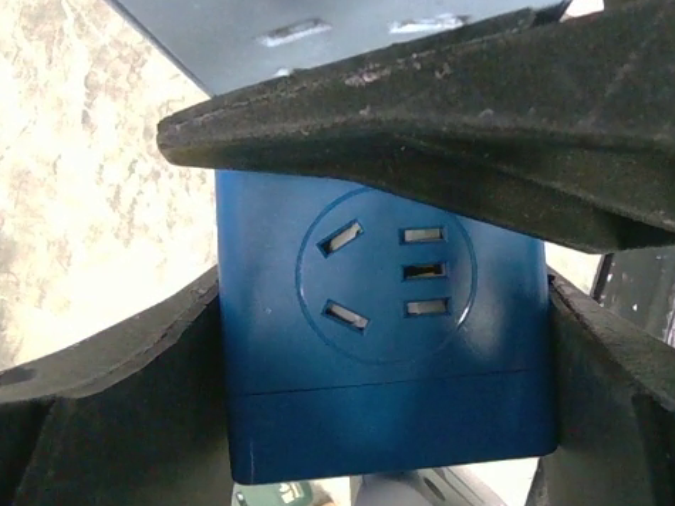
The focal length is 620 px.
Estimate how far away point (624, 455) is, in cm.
7.9
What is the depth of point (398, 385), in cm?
10.7
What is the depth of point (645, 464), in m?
0.071
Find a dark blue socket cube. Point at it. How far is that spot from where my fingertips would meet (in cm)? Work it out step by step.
Where the fingertips would meet: pixel (399, 269), depth ~ 14.9 cm
Dark blue socket cube: pixel (387, 293), depth ~ 10.7 cm
Forward = object depth - fingertip depth = 10.7 - 14.9 = -4.2 cm
Right of the fingertips ~ 0.0 cm
Down from the fingertips ~ -0.1 cm
Total distance = sqrt(forward**2 + right**2 + down**2) = sqrt((-4.2)**2 + 0.0**2 + (-0.1)**2) = 4.2 cm
